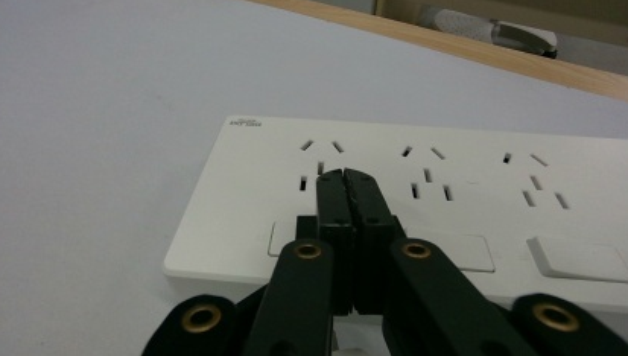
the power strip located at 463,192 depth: 12.8cm
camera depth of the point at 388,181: 13.2cm
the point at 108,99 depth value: 21.2cm
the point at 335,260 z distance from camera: 7.7cm
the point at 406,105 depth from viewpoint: 21.3cm
